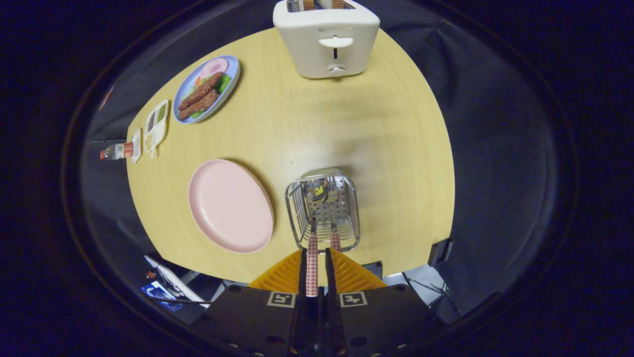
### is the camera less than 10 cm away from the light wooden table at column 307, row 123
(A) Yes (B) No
(B) No

